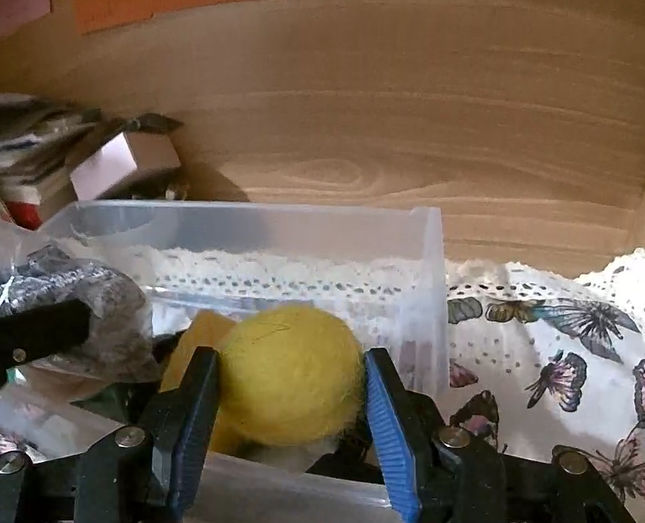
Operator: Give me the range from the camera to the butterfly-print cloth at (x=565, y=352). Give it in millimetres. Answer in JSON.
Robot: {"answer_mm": 198}
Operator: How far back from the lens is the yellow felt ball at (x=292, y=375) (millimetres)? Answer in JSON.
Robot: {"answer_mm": 106}
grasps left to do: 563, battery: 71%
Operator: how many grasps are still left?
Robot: there are 563 grasps left to do.
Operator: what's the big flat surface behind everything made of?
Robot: light wood, by the look of it
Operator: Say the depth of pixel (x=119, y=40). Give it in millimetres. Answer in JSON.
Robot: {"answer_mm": 273}
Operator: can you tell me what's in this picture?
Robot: a black and blue gripper is reaching around a fuzzy yellow ball in a clear plastic bin, with a butterfly-patterned cloth to the right and a pile of bits and pieces to the left.
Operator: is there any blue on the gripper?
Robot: yes, on its finger pads
